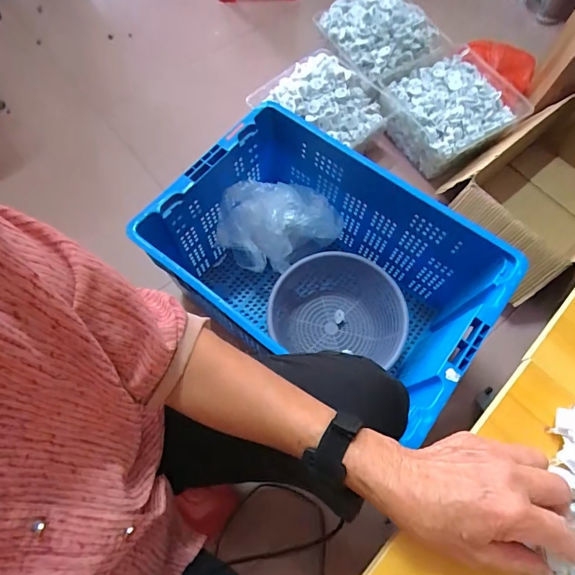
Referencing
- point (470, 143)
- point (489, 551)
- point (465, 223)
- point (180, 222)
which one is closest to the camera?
point (489, 551)

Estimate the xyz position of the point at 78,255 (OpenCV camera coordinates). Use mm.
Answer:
(-147, -22, 268)

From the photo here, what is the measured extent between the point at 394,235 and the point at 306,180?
0.250 meters

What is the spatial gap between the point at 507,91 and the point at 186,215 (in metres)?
0.935

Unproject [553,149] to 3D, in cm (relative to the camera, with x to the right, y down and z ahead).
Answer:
(77.2, -40.0, 111.2)

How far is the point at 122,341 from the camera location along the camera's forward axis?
29.9cm

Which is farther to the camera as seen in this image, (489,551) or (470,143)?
(470,143)

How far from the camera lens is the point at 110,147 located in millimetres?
1458

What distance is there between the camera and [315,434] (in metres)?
0.300

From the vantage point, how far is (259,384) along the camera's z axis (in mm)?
328

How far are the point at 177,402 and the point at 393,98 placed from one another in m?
0.984

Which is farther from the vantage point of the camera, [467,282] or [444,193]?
[444,193]

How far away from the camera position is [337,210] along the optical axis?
90.6 cm

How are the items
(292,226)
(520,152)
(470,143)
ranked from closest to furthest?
(292,226)
(470,143)
(520,152)

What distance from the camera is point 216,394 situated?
0.328 m

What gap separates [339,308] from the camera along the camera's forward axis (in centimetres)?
91.4

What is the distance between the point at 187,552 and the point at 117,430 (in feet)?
0.715

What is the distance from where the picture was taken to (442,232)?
713 millimetres

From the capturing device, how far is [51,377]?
259 mm

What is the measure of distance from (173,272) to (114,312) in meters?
0.368

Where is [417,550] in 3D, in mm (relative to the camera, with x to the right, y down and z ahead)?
(100, 202, 294)

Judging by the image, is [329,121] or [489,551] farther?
[329,121]

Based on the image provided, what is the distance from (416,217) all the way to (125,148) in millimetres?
1188
